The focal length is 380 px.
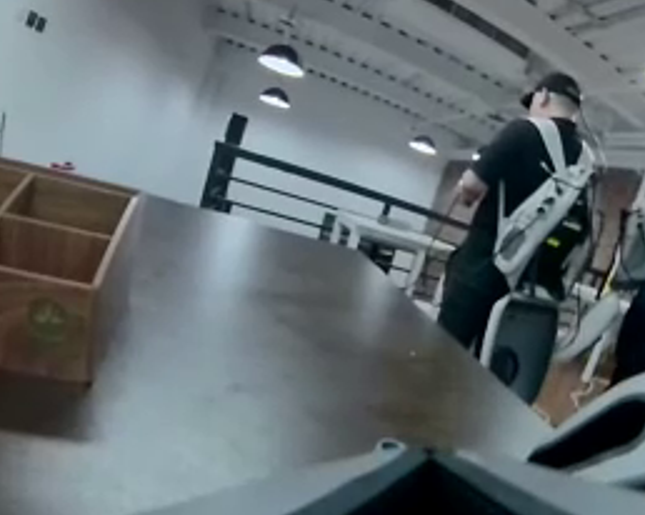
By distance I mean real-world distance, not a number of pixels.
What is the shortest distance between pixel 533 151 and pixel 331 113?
14.931 ft

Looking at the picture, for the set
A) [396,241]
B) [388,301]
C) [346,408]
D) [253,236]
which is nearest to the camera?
[346,408]

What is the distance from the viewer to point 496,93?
175.17 inches

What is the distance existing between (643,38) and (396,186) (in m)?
3.79

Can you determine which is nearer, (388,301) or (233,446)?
(233,446)

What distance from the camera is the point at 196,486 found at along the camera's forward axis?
188 millimetres

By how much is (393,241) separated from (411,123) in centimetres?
358.2

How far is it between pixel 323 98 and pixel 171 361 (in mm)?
5531

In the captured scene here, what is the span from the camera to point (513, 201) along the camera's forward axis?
121.4 centimetres

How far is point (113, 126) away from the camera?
11.842ft

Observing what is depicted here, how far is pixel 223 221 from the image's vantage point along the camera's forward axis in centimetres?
99.9

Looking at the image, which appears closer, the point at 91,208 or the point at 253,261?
the point at 91,208

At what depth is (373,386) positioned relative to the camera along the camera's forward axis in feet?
1.13

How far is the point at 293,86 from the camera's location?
5246 millimetres

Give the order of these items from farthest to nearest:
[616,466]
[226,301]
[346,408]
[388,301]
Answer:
[388,301]
[226,301]
[346,408]
[616,466]

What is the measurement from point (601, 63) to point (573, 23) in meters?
0.59

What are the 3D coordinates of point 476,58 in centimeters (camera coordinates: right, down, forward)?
(152.3, -213.6, 349.8)

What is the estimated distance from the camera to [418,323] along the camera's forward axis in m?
0.57

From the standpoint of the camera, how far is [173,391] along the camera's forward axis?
0.879 ft

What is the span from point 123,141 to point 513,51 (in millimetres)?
4072

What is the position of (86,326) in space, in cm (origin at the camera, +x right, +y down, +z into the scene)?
(-16.1, 4.4, 24.7)

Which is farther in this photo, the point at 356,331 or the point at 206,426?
the point at 356,331

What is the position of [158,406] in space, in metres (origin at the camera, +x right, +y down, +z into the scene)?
(-0.113, 0.098, 0.247)
